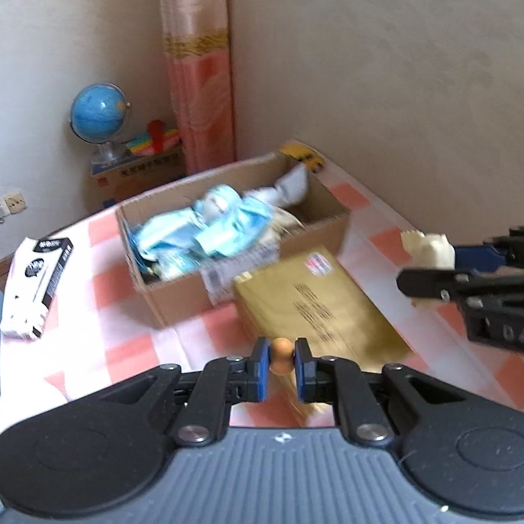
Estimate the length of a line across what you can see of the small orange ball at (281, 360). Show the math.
Physical size ≈ 1.8 cm
Endpoints: (281, 376), (282, 337)
Size in the image = √((282 − 281)² + (376 − 337)²) = 39 px
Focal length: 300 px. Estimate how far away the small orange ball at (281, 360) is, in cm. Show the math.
Distance from the camera = focal length × physical size ÷ size in the image = 300 × 1.8 ÷ 39 = 13.8 cm
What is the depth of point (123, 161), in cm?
86.6
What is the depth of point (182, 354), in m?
0.270
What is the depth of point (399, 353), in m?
0.212
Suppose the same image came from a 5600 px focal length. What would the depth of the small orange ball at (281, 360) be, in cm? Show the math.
Distance from the camera = focal length × physical size ÷ size in the image = 5600 × 1.8 ÷ 39 = 258.5 cm
